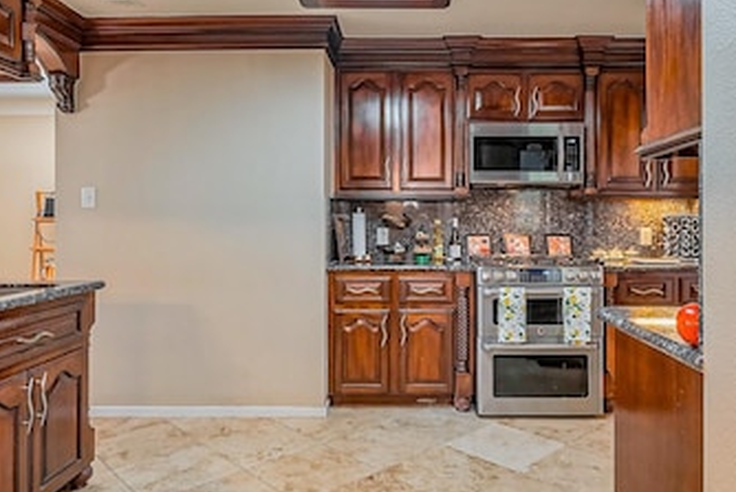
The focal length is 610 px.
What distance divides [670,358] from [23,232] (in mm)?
6414

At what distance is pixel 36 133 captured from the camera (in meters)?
6.17

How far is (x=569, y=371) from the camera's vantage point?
3597mm

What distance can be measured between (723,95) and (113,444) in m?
3.24

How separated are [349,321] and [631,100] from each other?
7.68 feet

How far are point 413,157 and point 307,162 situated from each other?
76 centimetres

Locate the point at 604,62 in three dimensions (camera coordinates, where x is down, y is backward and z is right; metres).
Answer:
(-1.20, -3.81, 1.55)

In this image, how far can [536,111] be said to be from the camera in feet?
12.8

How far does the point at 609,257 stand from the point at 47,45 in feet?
11.9

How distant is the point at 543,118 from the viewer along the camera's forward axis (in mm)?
3899

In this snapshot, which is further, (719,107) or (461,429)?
(461,429)

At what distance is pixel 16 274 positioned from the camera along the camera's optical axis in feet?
20.7

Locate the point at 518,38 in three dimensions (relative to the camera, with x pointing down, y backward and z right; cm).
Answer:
(-135, -379, 98)

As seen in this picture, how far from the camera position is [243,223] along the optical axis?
142 inches

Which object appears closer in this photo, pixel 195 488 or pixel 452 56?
pixel 195 488

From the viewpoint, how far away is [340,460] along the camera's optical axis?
303 cm

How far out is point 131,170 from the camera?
3635 millimetres

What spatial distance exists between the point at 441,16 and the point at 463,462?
236 centimetres

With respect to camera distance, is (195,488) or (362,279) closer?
(195,488)

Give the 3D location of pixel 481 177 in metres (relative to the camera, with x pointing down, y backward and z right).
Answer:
(-0.45, -3.88, 0.75)

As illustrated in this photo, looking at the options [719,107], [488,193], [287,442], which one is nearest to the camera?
[719,107]

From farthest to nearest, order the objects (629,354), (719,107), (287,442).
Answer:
(287,442)
(629,354)
(719,107)

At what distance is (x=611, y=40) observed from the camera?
3.71m
